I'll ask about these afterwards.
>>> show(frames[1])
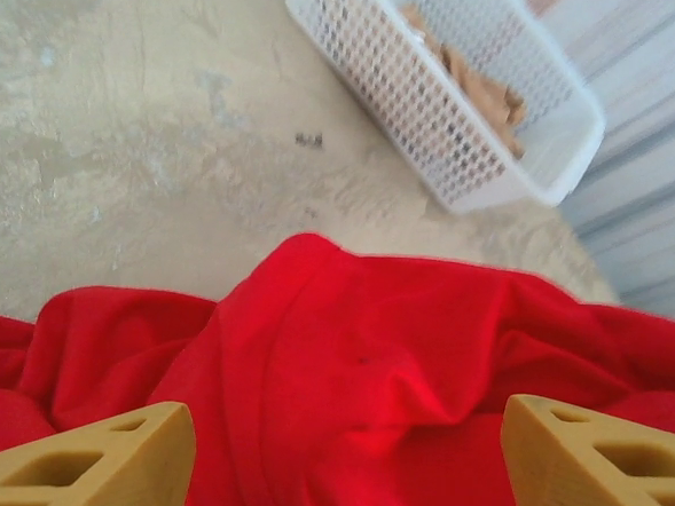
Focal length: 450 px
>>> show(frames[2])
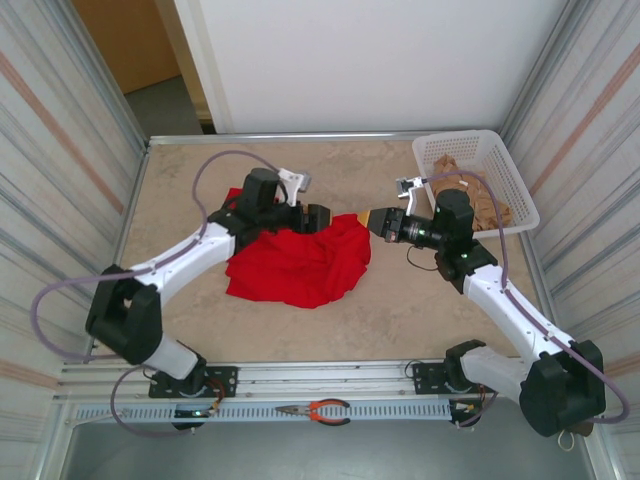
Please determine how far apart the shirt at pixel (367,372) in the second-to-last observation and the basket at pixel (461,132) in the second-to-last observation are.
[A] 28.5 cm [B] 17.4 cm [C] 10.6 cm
A
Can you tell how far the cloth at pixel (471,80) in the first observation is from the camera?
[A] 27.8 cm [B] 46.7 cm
B
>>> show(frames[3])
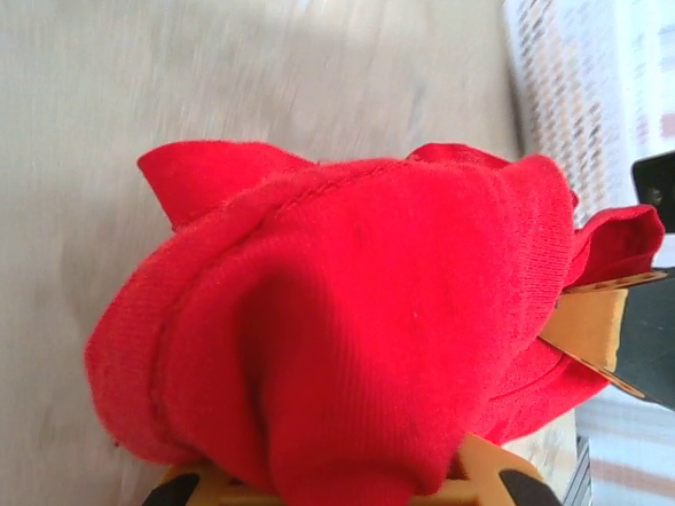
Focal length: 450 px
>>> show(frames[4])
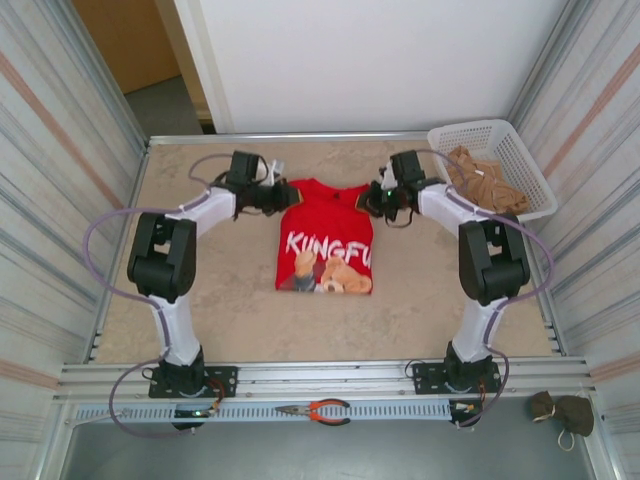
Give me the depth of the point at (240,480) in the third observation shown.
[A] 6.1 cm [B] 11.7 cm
A
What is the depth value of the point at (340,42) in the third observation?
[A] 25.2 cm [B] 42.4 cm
A
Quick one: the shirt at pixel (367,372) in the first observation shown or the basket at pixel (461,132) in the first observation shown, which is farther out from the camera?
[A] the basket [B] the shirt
A
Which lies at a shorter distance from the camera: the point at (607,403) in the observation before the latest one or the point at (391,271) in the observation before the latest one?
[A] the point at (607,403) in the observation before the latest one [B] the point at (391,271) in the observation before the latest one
B
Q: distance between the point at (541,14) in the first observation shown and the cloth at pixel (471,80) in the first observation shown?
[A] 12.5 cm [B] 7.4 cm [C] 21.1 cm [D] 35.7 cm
C
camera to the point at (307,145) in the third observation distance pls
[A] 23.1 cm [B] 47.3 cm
A
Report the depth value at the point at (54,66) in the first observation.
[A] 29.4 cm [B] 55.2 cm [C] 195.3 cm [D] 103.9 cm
A
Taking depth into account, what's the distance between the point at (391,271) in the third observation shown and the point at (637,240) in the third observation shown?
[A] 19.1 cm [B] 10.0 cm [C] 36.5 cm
A
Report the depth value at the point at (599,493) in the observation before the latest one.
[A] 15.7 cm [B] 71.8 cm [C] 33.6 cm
B
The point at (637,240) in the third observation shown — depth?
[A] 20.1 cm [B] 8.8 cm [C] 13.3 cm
A
